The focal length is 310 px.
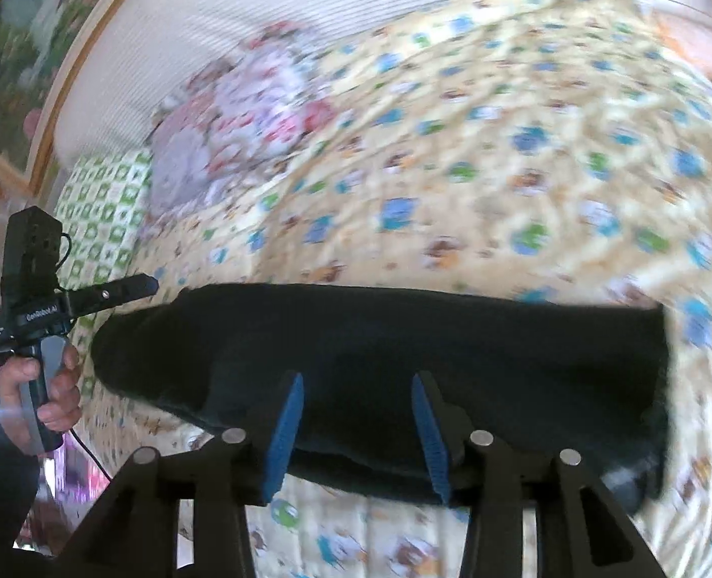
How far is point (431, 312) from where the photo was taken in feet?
0.516

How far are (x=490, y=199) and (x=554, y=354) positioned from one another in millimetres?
124

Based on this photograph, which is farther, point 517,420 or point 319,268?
point 319,268

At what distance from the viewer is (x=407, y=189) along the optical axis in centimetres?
24.0

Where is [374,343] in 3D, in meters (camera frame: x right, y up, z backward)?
(0.010, -0.029, -0.163)

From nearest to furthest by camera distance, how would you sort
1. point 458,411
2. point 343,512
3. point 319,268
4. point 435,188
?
point 458,411, point 343,512, point 435,188, point 319,268

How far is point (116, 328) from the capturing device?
0.362m

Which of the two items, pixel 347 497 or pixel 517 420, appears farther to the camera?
pixel 347 497

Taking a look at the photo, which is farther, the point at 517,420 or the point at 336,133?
the point at 336,133

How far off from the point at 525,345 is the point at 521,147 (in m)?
0.166

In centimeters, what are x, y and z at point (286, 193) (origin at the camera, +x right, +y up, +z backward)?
(-8.2, 11.3, -34.9)

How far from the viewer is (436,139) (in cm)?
24.7

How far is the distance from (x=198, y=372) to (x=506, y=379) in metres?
0.233

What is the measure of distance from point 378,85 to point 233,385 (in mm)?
371

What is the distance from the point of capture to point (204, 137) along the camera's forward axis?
1.305 feet

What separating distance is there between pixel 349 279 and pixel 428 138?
5.88 inches

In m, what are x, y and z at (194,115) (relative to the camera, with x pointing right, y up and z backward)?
(-0.270, 0.293, -0.410)

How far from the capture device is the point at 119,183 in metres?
0.500

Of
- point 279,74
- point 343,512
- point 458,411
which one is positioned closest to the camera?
point 458,411

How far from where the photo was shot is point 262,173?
38.1 centimetres

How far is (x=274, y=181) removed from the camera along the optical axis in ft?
1.207

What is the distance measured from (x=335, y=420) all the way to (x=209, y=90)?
54.0cm

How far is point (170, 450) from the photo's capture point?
10.48 inches
